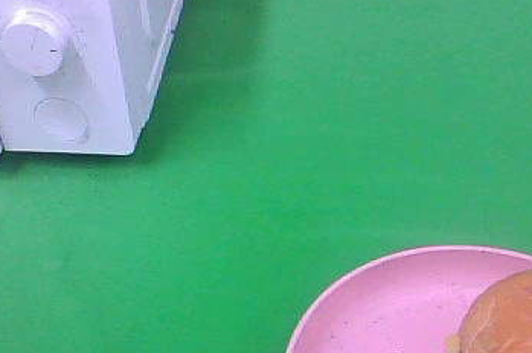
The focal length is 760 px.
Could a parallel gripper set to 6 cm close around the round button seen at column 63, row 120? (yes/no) yes
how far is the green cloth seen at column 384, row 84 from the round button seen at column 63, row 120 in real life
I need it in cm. 25.0
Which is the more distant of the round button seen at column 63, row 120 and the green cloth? green cloth
